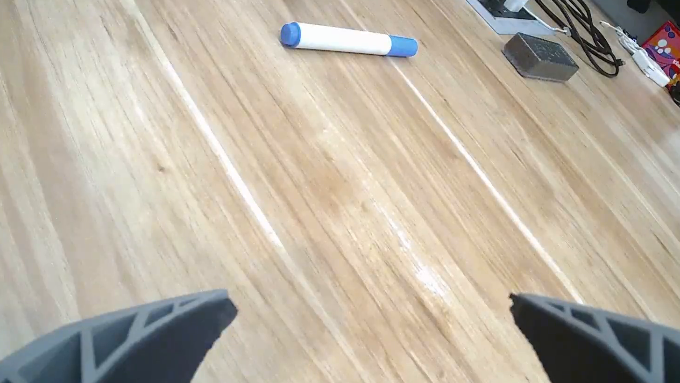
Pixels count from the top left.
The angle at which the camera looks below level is 44°.
